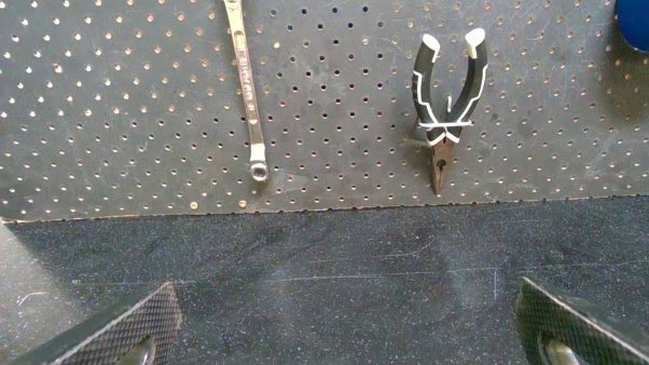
Q: Which horizontal and vertical shift centers the end effector on the wrench located at (247, 79)? Answer in centimetres.
A: Correction is 9.6 cm to the left and 0.9 cm up.
Q: Going 20 cm along the direction the fingers point: short of the wrench located at (247, 79) still?
A: Yes.
